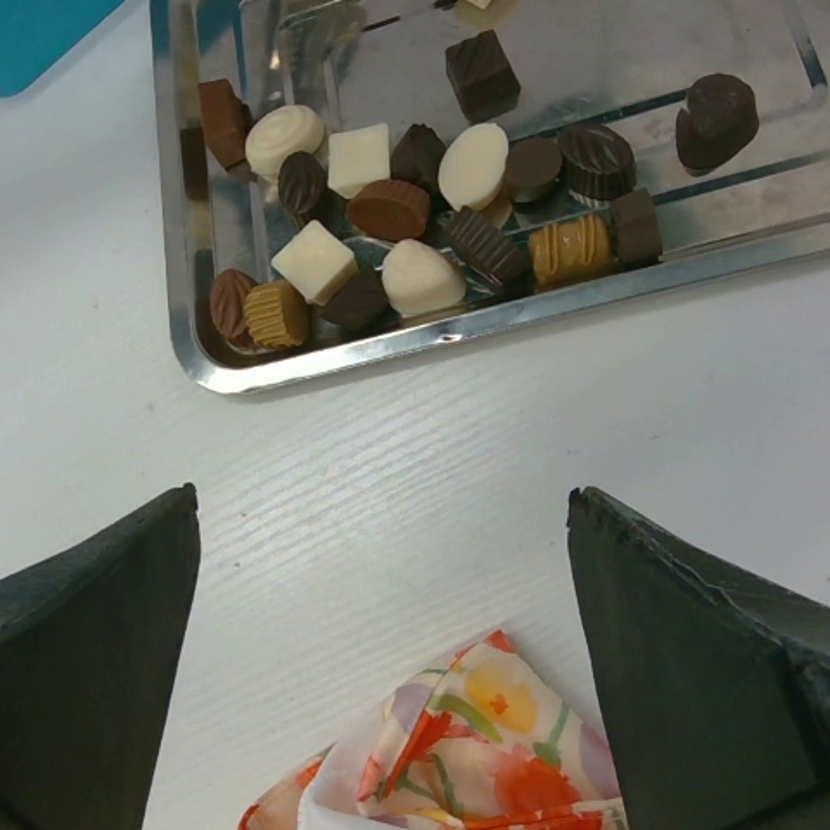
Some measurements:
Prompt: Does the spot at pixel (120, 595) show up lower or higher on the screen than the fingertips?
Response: lower

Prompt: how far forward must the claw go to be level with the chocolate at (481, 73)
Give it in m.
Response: 0.232 metres

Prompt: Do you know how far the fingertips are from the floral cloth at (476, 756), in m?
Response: 0.146 metres

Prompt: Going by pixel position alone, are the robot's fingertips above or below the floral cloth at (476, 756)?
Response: above

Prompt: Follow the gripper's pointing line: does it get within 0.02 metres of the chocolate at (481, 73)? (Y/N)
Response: N

